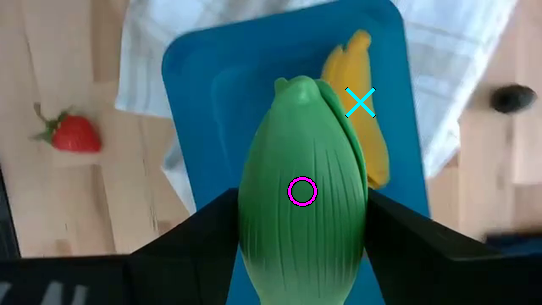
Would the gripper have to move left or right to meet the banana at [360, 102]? right
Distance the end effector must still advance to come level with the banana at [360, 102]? 3.0 inches
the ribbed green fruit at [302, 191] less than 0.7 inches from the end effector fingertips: no
